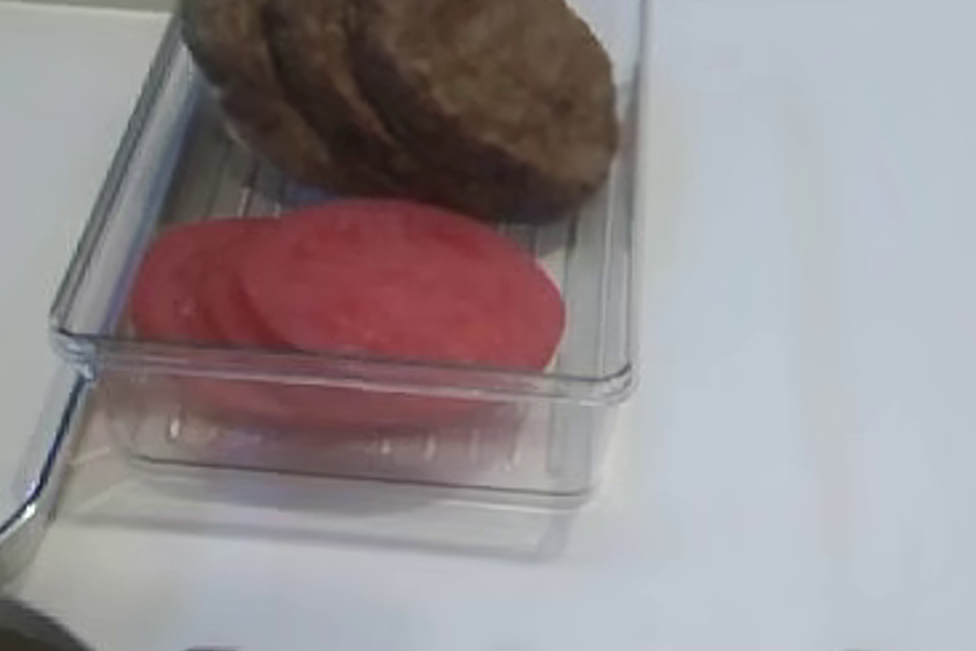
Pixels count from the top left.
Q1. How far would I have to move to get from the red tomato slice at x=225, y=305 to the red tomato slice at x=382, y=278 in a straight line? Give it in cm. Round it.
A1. Approximately 4 centimeters

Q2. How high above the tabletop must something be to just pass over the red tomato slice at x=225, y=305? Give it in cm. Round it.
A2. Approximately 4 centimeters

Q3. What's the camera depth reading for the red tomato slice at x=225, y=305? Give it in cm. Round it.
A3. Approximately 32 centimeters

